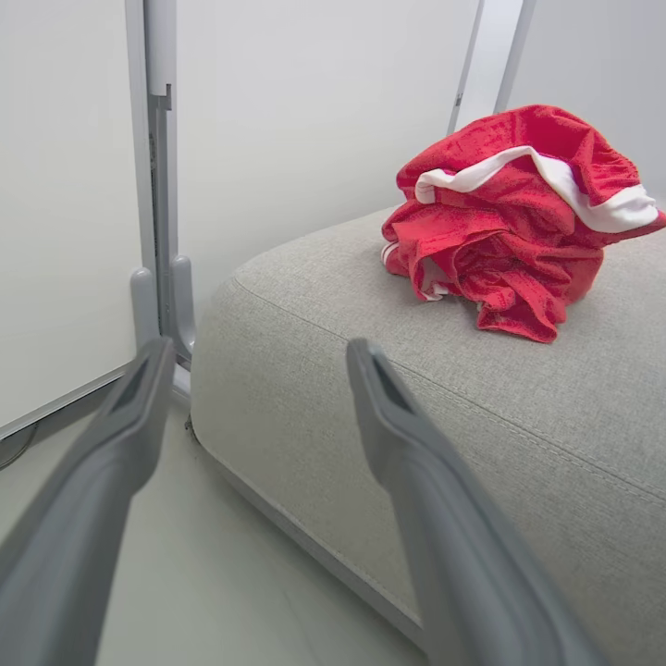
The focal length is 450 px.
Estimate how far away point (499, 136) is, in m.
0.375
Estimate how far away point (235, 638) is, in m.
0.491
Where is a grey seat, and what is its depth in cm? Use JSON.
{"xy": [639, 431], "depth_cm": 29.5}
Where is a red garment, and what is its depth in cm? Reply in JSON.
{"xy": [524, 192], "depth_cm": 35.5}
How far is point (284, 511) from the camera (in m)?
0.488
